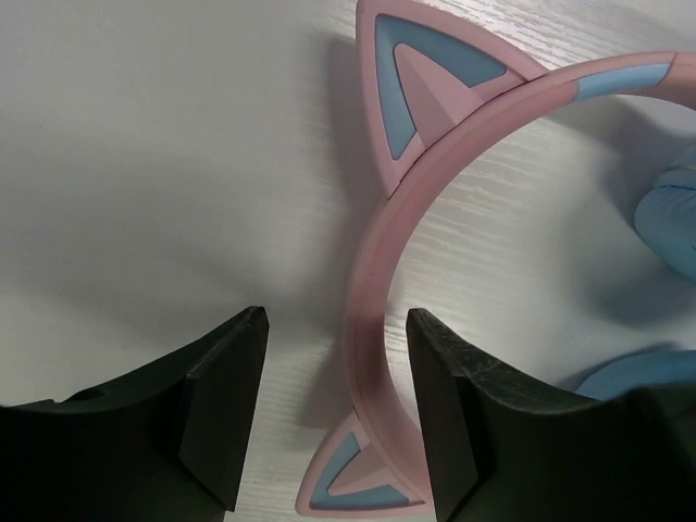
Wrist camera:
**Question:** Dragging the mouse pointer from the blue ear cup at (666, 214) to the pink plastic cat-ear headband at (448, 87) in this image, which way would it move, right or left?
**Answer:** left

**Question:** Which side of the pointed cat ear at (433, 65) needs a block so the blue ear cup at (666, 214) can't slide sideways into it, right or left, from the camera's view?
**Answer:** right

